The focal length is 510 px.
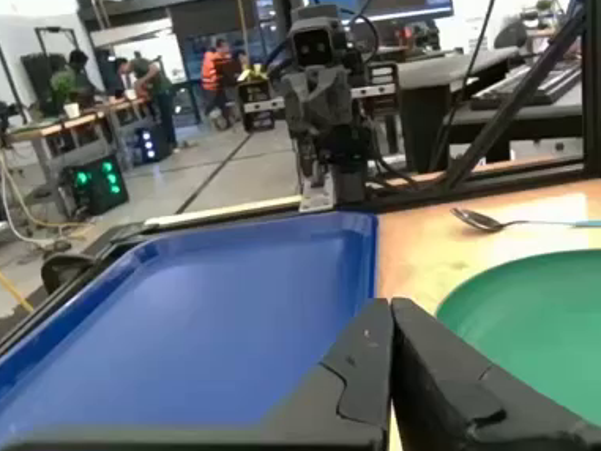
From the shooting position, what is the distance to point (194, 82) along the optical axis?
5.782 m

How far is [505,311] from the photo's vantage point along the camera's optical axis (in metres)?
0.439

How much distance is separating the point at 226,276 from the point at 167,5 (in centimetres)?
566.0

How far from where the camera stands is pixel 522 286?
18.60 inches

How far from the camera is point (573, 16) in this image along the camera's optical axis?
2.140ft

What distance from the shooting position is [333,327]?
47.5 cm

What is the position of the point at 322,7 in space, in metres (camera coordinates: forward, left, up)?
(0.626, -0.028, 0.265)

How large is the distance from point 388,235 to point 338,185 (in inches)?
5.15

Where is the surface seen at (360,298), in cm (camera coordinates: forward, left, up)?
(51.1, -6.1, -7.4)

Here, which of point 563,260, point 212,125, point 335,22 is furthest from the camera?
point 212,125

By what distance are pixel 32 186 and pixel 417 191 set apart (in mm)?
5099

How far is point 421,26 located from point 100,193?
4067 mm

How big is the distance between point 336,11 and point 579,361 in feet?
1.567

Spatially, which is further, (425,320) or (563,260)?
(563,260)

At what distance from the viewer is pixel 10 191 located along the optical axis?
4.938 metres

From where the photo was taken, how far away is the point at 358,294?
1.701 feet

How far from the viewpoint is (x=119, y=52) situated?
18.441ft

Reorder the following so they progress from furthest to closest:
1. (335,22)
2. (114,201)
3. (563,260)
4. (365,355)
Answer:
(114,201)
(335,22)
(563,260)
(365,355)

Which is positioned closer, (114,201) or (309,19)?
(309,19)

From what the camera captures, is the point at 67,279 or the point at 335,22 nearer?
the point at 335,22

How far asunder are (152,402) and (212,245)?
0.353 meters

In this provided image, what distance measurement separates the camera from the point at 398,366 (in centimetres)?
8.6

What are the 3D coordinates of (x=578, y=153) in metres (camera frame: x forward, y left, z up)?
(0.780, -0.441, 0.114)
